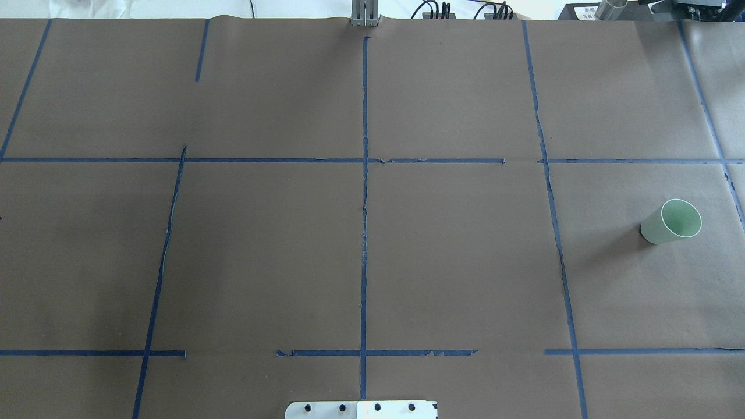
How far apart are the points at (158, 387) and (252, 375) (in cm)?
16.8
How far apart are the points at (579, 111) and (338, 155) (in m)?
0.573
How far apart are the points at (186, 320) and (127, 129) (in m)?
0.473
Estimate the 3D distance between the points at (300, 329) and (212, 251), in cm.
24.4
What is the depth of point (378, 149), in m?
0.906
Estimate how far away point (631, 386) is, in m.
0.740
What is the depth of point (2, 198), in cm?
85.5
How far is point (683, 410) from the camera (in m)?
0.730
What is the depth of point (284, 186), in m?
0.870
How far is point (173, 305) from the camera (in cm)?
78.2
